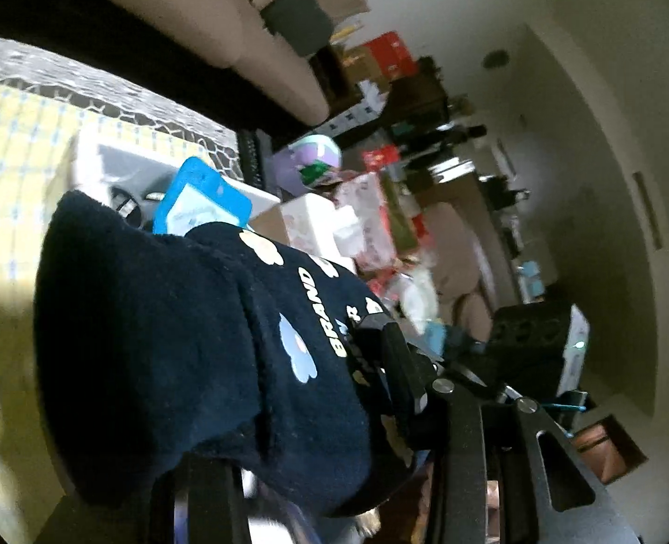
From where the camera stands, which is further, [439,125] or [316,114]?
[439,125]

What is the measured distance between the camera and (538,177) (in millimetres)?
2860

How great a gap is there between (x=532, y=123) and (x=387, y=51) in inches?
87.07

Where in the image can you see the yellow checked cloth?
[3,200]

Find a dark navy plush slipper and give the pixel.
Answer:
[209, 359]

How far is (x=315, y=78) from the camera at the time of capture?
121.3 cm

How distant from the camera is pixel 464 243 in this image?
1.601m

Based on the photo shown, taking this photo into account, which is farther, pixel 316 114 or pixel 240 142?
pixel 316 114

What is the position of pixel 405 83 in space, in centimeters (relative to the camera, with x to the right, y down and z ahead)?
(55.2, -145.4, 184.1)

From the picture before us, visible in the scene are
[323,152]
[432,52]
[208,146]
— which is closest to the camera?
[208,146]

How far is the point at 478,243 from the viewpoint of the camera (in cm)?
176.7

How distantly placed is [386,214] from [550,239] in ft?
11.781

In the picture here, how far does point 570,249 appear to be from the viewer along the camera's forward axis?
273.0 centimetres

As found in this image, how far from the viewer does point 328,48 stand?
1.191 meters

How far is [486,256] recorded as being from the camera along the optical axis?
1.760 m

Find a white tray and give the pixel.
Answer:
[106,163]

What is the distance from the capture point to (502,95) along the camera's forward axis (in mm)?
2565

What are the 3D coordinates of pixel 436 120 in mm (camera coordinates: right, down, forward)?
(1000, -1468, 2416)

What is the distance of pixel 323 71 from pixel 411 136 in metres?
1.632

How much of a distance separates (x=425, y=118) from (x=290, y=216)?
243.7cm
